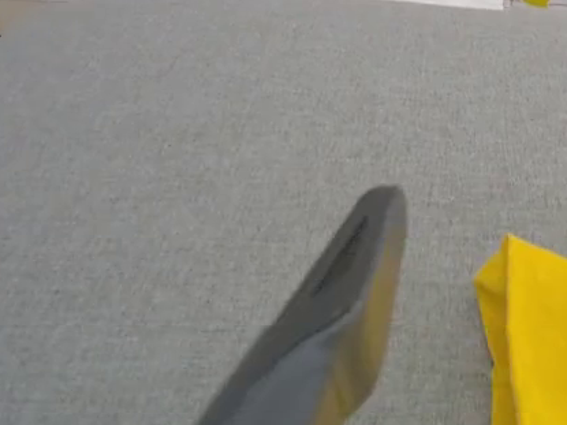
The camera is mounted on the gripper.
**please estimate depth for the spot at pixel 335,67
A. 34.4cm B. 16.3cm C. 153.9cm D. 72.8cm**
A

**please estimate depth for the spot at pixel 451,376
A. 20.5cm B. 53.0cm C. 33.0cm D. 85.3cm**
A

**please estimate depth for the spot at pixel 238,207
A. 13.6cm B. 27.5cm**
B

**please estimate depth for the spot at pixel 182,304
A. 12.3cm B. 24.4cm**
B

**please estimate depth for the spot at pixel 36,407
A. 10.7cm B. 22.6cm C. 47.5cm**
B

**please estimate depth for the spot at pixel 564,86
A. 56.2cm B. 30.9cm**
B

